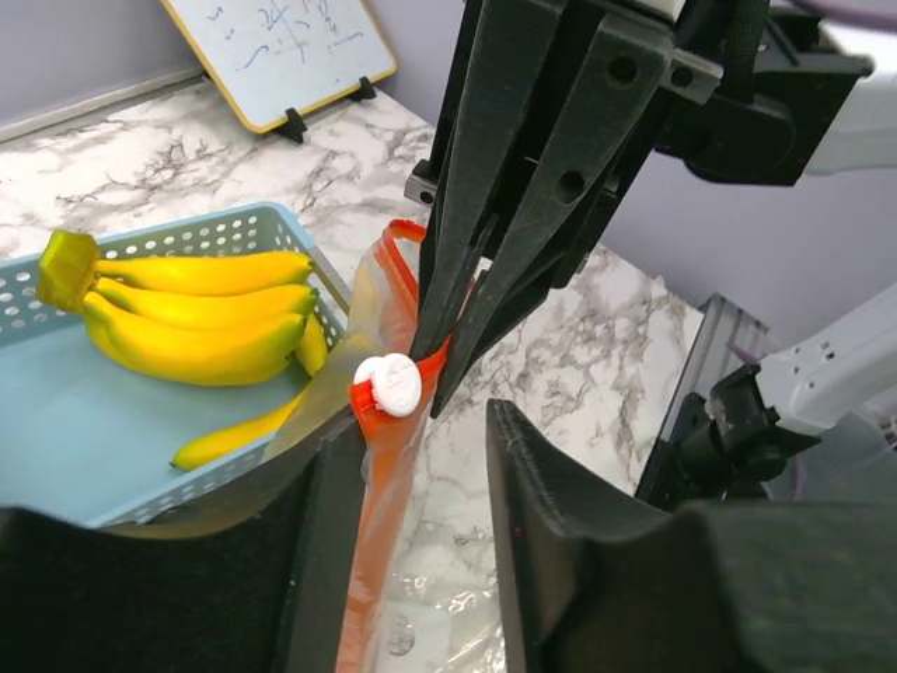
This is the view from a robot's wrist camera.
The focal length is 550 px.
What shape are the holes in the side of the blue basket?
The holes in the side of the basket are round.
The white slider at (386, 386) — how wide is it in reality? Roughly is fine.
approximately 17mm
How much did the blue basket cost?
I can't tell the basket's price from this photo.
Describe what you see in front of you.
A clear plastic bag with an orange-red edge and a white piece on it is near the tips of a black gripper, above a marble-patterned table. Behind it, a blue basket holds yellow bananas, and a small whiteboard with blue writing stands at the back. Parts of another white and black robot arm are visible on the right.
